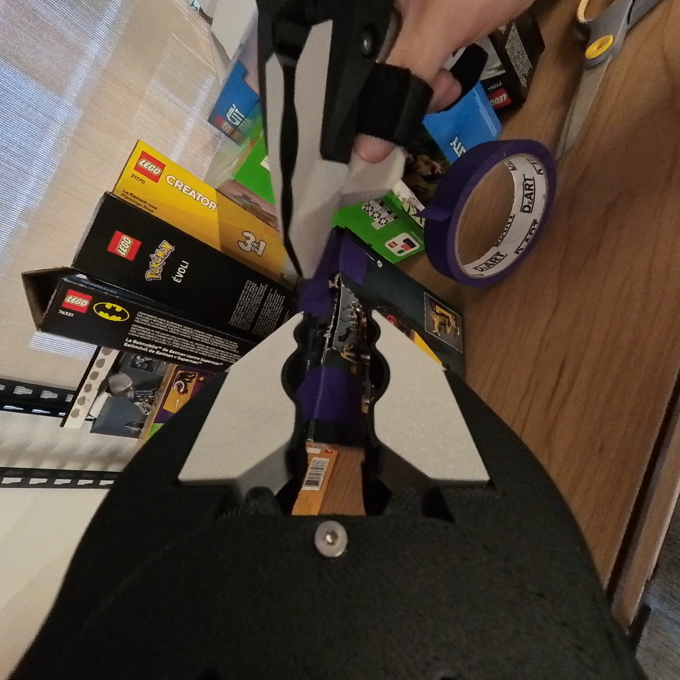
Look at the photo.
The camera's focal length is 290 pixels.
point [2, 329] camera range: 422 millimeters
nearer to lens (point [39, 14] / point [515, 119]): Point [515, 119]
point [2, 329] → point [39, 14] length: 453 millimeters
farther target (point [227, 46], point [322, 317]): Point [227, 46]
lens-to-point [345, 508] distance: 272 millimeters
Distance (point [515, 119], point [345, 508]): 416 millimeters
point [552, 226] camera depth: 222 millimeters
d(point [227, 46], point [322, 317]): 577 millimeters
